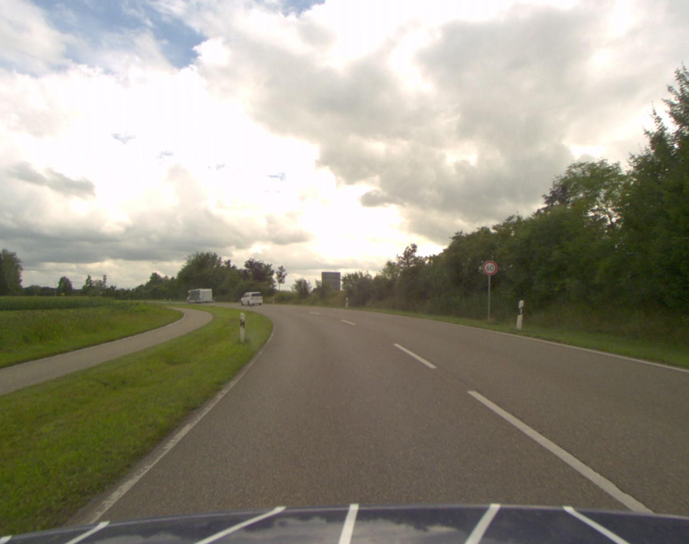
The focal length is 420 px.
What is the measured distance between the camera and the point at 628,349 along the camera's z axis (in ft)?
34.6

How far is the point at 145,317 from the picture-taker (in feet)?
96.8

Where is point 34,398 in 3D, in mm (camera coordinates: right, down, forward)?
(-5586, 2295, 7551)

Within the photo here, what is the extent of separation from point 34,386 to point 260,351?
17.6ft

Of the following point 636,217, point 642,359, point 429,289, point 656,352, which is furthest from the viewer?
point 429,289

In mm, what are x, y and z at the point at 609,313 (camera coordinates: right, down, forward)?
(9334, 1496, 14340)

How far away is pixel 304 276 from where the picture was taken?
6246cm

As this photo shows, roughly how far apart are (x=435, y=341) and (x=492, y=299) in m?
8.95

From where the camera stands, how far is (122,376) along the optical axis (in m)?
9.56

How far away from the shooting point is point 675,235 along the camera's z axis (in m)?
11.1

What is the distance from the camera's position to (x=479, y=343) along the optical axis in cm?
1211

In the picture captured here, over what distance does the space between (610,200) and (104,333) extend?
22.2m

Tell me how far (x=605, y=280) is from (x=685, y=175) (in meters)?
4.58

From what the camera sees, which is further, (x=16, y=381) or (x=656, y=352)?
(x=656, y=352)

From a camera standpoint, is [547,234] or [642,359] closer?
[642,359]

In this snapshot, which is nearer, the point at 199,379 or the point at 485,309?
the point at 199,379

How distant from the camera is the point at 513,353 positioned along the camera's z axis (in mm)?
9906

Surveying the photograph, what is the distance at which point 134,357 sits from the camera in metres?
12.2

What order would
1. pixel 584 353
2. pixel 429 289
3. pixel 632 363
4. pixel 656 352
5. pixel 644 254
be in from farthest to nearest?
pixel 429 289 > pixel 644 254 > pixel 656 352 > pixel 584 353 > pixel 632 363

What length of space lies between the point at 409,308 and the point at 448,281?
21.4ft

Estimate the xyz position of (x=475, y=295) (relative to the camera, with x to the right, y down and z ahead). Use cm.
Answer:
(725, 132, 2268)

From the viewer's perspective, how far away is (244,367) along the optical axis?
9.71 meters

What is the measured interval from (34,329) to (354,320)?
46.9ft
